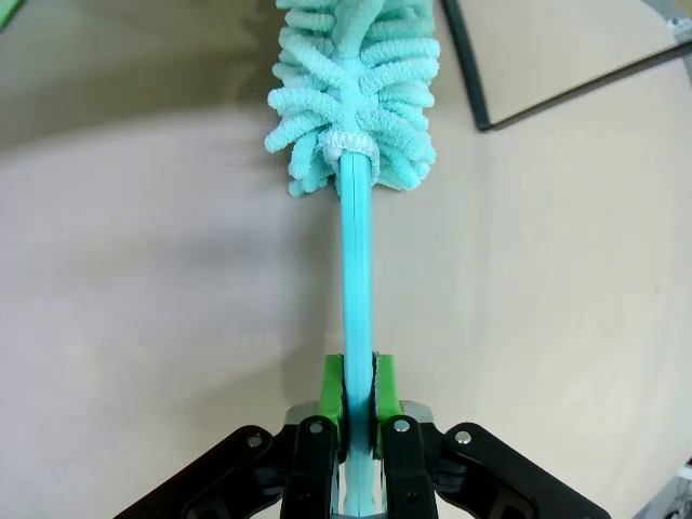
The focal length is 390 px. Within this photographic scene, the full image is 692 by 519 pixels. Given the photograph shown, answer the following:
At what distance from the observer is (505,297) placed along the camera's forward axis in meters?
0.22

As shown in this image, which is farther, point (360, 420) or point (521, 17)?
point (521, 17)

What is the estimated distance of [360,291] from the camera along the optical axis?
129mm

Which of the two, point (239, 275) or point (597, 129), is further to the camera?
point (597, 129)

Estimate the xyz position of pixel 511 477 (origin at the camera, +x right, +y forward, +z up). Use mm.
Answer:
(39, 80, -51)

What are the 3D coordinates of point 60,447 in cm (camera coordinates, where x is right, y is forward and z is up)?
(-14.3, 14.0, -8.9)

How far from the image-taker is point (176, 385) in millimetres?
162

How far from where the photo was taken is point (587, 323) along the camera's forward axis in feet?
0.81

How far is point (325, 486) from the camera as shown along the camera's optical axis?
80 millimetres

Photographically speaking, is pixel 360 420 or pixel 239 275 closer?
pixel 360 420

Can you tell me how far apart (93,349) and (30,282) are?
4.5 centimetres

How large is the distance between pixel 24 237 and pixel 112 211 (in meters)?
0.05

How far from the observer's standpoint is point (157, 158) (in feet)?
0.52

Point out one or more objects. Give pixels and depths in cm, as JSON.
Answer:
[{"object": "teal fluffy duster", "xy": [357, 271], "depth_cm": 13.0}]

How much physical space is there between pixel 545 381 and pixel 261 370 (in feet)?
0.60

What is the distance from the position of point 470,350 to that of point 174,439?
16.3 centimetres

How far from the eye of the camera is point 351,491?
0.12 m

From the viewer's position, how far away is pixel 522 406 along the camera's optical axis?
22.5 cm
